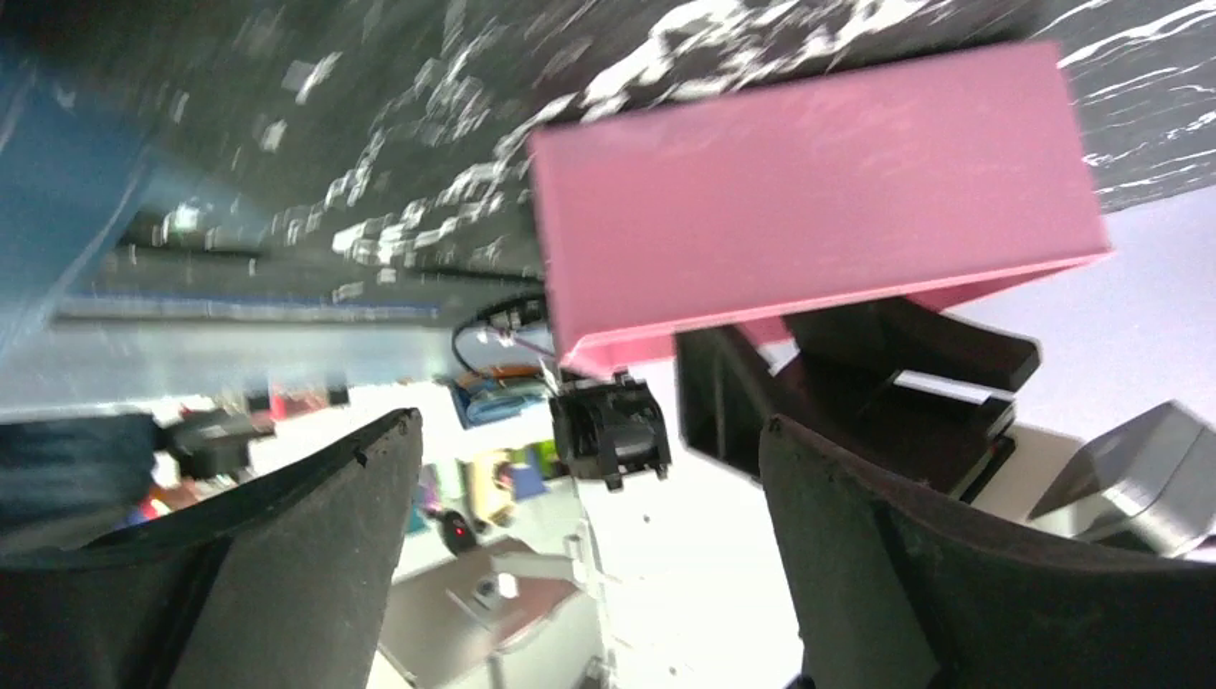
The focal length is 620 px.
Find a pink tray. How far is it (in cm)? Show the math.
Position in the image: (749, 207)
Edge pixels: (546, 258), (1083, 152)
Size in the image = √((1083 - 546)² + (258 - 152)²) = 547 px
True size ≈ 17.1 cm
Depth = focal length · true size / size in the image = 620 · 17.1 / 547 = 19.4 cm
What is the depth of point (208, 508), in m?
0.086
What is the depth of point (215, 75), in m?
0.148
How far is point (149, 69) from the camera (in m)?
0.142
